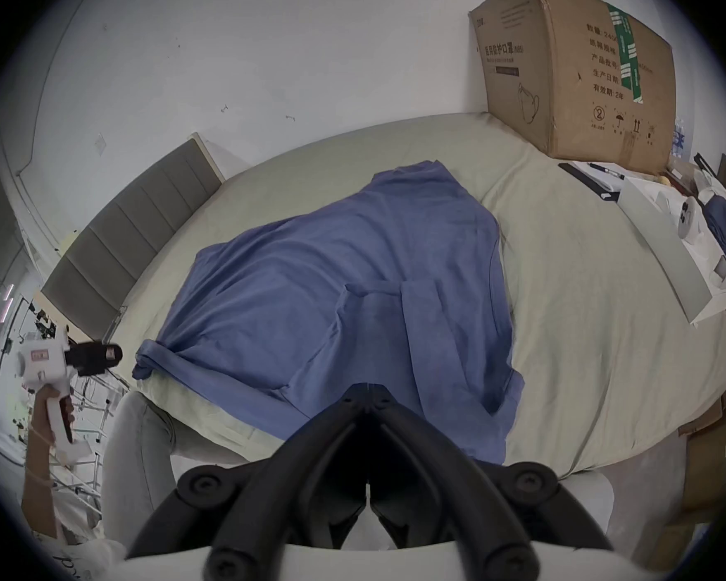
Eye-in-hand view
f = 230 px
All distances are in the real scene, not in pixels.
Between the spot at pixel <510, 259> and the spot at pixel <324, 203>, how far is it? 378 mm
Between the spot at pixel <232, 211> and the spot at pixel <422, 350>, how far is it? 752 mm
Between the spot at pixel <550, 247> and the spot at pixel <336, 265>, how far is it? 299 mm
